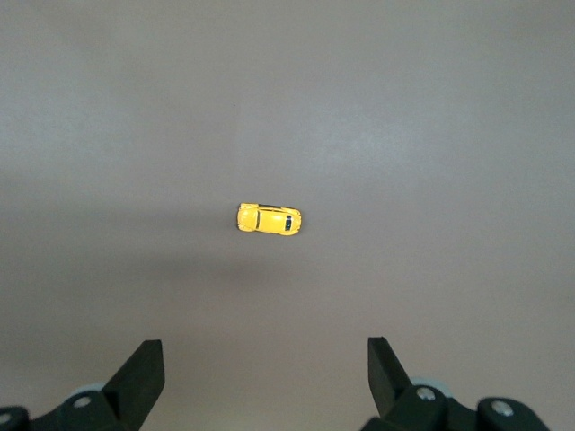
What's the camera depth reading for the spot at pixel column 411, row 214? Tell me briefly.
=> 0.588m, roughly.
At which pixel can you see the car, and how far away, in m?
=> column 268, row 219, 0.556m
